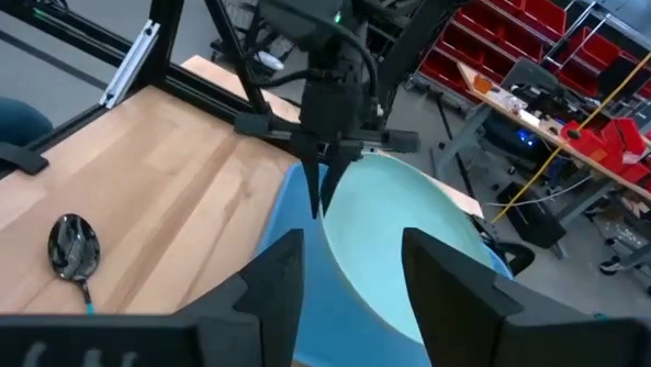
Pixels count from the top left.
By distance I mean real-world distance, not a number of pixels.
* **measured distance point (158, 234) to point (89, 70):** 6 ft
